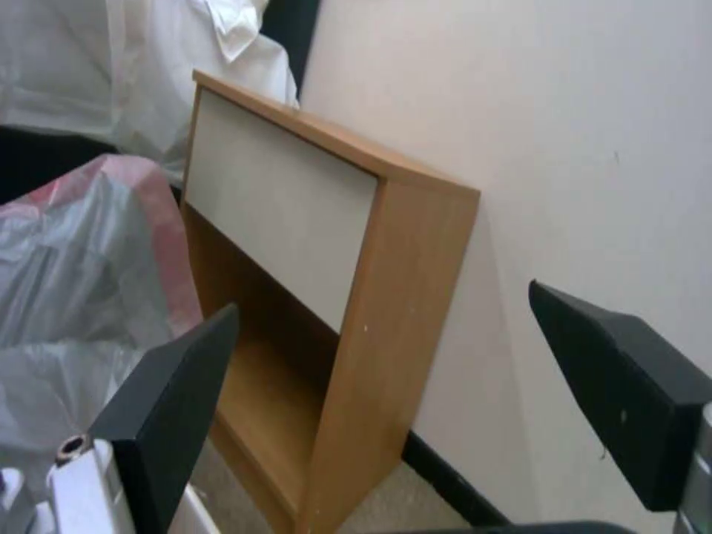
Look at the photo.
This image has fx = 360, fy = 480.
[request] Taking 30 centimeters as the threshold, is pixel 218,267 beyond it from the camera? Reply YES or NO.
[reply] YES
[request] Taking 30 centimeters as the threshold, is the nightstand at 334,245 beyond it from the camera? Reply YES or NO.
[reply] YES
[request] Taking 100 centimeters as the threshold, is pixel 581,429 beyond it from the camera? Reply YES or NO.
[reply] NO
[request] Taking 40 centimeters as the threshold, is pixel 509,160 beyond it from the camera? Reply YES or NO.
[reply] YES
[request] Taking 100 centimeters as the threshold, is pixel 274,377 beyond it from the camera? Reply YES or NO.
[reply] NO
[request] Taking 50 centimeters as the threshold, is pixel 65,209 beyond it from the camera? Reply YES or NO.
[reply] NO
